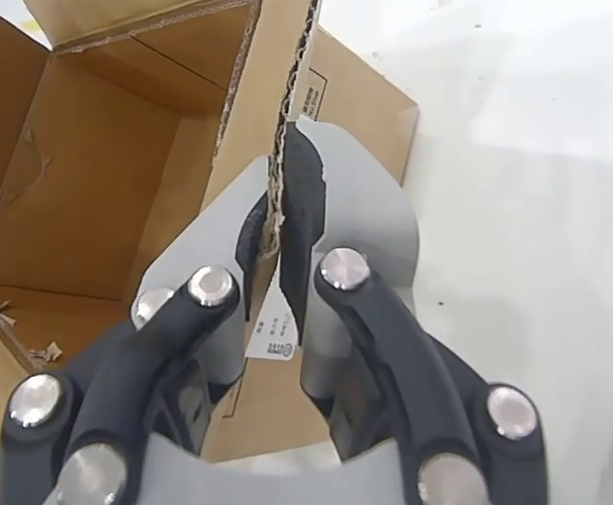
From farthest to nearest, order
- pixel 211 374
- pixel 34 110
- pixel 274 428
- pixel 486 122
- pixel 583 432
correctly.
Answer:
pixel 34 110 > pixel 486 122 > pixel 583 432 > pixel 274 428 > pixel 211 374

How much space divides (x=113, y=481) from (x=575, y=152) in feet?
0.916

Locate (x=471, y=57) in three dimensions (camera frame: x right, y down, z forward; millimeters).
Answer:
(111, -131, 311)

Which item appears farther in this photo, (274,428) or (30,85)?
(30,85)

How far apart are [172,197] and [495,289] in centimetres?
28.0

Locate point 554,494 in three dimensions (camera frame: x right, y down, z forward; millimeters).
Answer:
(120, 118, 255)

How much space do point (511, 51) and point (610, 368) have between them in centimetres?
19.2

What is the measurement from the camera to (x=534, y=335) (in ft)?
0.886

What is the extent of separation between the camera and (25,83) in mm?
338

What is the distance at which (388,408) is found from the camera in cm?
7.6

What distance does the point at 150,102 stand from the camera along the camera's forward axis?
41.4 cm

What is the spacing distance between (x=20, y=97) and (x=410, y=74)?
29.7 centimetres

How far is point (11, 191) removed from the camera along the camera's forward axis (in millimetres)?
352

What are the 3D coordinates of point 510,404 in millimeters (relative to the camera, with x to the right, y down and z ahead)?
(29, 22, 75)

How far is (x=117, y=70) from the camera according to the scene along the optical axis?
356 mm

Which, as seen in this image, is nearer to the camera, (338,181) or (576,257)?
(338,181)

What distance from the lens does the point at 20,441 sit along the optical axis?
0.068m

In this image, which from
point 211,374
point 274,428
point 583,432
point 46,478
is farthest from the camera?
point 583,432

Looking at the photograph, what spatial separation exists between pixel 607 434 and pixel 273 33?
240 mm

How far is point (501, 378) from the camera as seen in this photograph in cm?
28.0

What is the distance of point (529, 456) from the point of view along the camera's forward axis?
0.233ft

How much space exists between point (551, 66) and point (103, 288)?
39.1 centimetres

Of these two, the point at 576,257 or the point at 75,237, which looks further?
the point at 75,237
